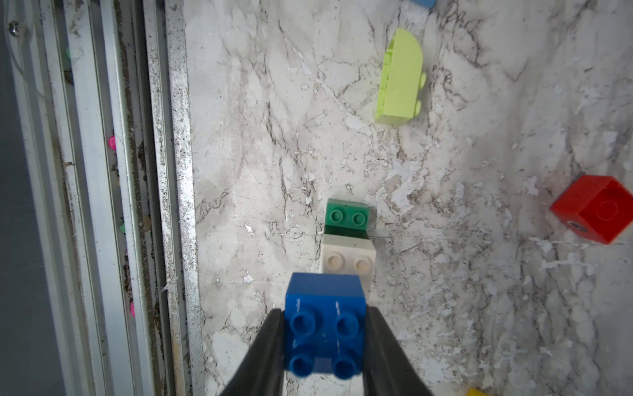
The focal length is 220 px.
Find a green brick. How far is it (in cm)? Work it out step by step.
Location: (348, 215)
Opposite edges: (326, 211), (368, 217)
Size in pixels = sqrt((368 - 326)^2 + (217 - 211)^2) = 42 px
Actual size: about 3.1 cm
Distance = focal length * actual size / size in pixels = 220 * 3.1 / 42 = 16.2 cm
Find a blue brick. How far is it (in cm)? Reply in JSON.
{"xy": [326, 306], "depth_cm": 7.8}
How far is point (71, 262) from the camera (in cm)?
19.9
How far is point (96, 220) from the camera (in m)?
0.194
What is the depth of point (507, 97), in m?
0.164
